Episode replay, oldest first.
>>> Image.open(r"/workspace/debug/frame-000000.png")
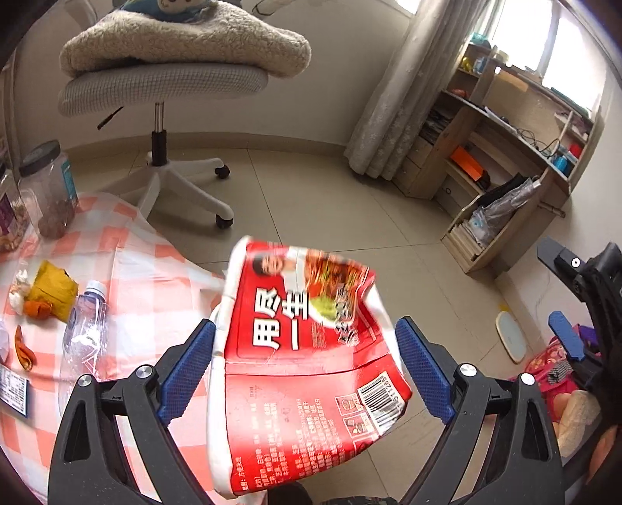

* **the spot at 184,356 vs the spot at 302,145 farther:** The spot at 302,145
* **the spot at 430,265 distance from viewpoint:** 37.9 inches
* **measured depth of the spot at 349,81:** 40.7 inches
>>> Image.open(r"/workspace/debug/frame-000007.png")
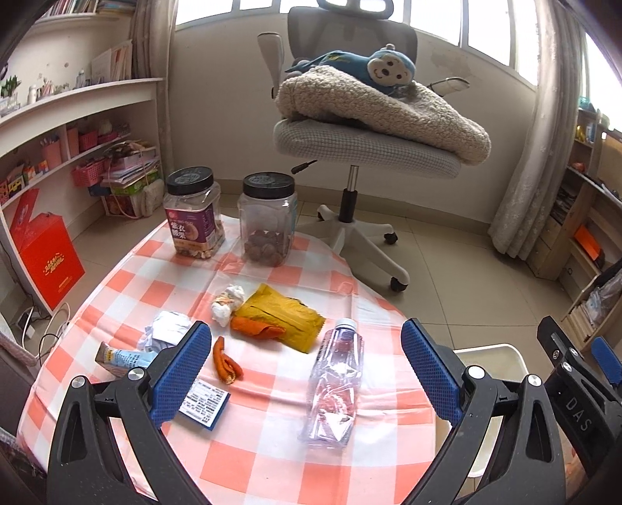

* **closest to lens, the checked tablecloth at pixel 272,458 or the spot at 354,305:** The checked tablecloth at pixel 272,458
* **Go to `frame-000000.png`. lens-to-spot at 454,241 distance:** 41.9 inches
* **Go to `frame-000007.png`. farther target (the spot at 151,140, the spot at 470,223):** The spot at 470,223
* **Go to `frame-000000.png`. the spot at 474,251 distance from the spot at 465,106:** 31.8 inches
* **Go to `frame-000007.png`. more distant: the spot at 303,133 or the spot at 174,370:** The spot at 303,133
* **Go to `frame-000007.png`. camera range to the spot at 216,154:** 46.5 inches
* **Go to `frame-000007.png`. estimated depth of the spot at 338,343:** 11.1 inches
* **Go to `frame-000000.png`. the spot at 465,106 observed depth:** 35.4 inches
